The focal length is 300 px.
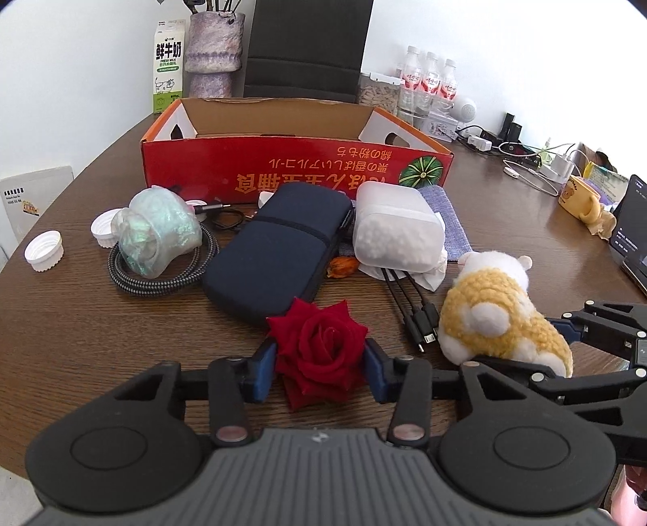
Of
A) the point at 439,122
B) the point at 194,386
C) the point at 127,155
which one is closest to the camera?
the point at 194,386

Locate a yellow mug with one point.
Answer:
(578, 198)

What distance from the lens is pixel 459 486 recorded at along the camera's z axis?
0.041 metres

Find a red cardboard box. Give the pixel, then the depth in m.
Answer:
(283,166), 0.276 m

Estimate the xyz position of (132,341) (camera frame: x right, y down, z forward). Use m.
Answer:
(-0.119, 0.044, 0.159)

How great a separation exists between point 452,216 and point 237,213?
8.68 inches

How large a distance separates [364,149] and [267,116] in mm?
244

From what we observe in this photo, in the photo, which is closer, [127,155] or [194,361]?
[194,361]

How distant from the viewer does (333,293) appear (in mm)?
217

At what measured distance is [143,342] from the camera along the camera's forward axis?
0.528ft

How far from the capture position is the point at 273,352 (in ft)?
0.427

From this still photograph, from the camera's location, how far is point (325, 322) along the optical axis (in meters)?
0.141

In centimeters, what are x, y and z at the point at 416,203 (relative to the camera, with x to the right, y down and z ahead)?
(7.5, -5.3, 22.7)

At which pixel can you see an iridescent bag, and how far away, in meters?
[158, 231], 0.172 meters

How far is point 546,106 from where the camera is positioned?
29.67 inches

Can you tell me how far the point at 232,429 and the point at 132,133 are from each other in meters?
0.593

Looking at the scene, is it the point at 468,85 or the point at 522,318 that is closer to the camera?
the point at 522,318

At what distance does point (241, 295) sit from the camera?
6.73 inches

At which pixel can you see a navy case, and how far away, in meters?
[279,247], 0.198 meters

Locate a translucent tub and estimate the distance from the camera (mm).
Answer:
(396, 231), 211 mm

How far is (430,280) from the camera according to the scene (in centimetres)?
23.3

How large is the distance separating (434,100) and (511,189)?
383 mm
